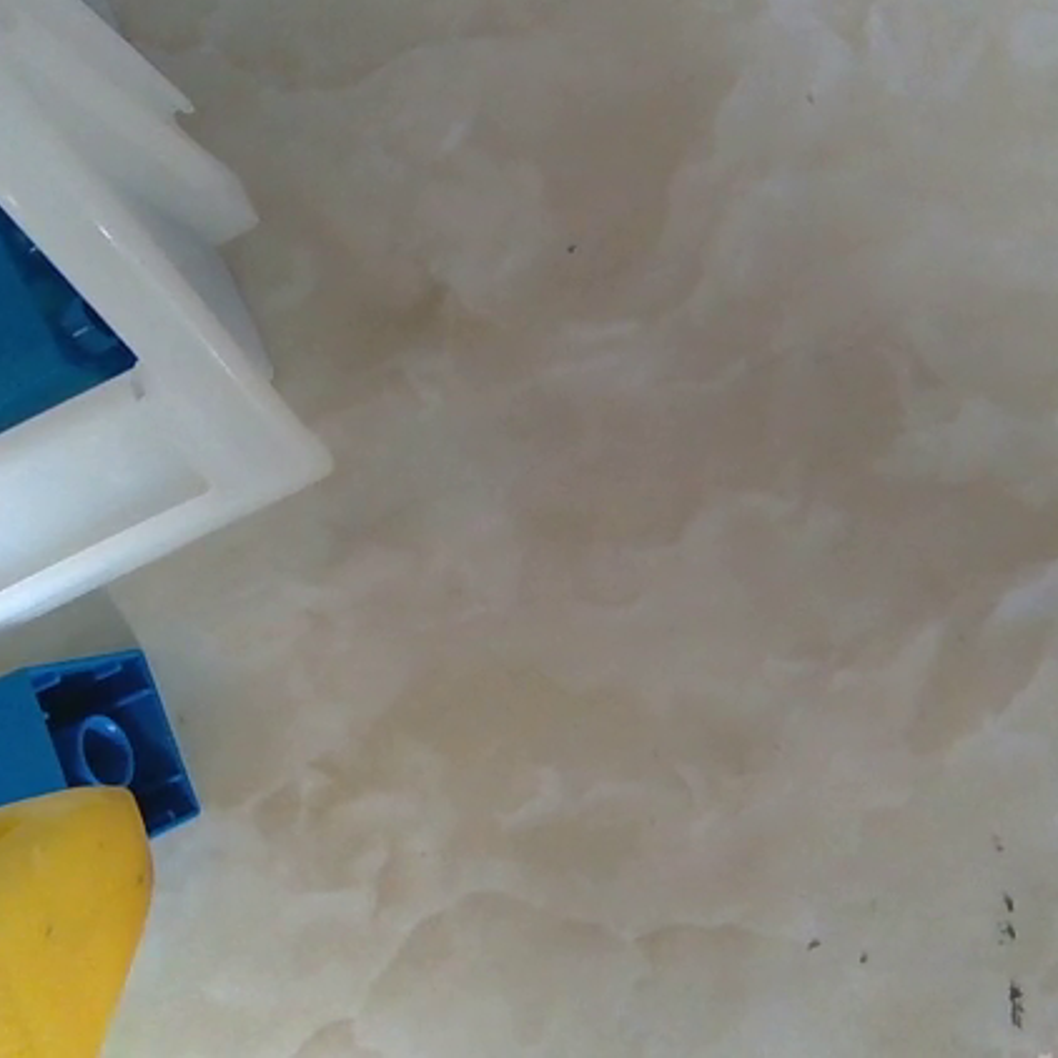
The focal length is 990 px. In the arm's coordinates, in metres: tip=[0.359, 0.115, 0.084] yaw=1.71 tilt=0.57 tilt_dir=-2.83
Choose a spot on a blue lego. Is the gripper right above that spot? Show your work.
Blue lego: at (1, 745)
Where the gripper would land: (680, 724)
Offset right in the picture ≈ -0.099 m
Offset up in the picture ≈ 0.001 m
Picture right, in the arm's axes = (cos(yaw), sin(yaw)) = (cos(1.71), sin(1.71)) = (-0.139, 0.990)
Picture up, in the arm's axes = (-sin(yaw), cos(yaw)) = (-0.990, -0.139)
Move = offset right × picture right + offset up × picture up = -0.099 × (-0.139, 0.990) + 0.001 × (-0.990, -0.139) = (0.013, -0.098) m
New position = tip + move = (0.359, 0.115) + (0.013, -0.098) = (0.372, 0.017) m
Distance to move = √(0.013² + (-0.098)²) = 0.099 m
Lined up (within 0.02 m)? 0.099 ≥ 0.02, so no
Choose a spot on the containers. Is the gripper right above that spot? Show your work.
Containers: at (151, 445)
Where the gripper would land: (680, 724)
Offset right in the picture ≈ -0.072 m
Offset up in the picture ≈ 0.044 m
Picture right, in the arm's axes = (cos(yaw), sin(yaw)) = (cos(1.71), sin(1.71)) = (-0.139, 0.990)
Picture up, in the arm's axes = (-sin(yaw), cos(yaw)) = (-0.990, -0.139)
Move = offset right × picture right + offset up × picture up = -0.072 × (-0.139, 0.990) + 0.044 × (-0.990, -0.139) = (-0.034, -0.077) m
New position = tip + move = (0.359, 0.115) + (-0.034, -0.077) = (0.325, 0.038) m
Distance to move = √((-0.034)² + (-0.077)²) = 0.084 m
Lined up (within 0.02 m)? 0.084 ≥ 0.02, so no
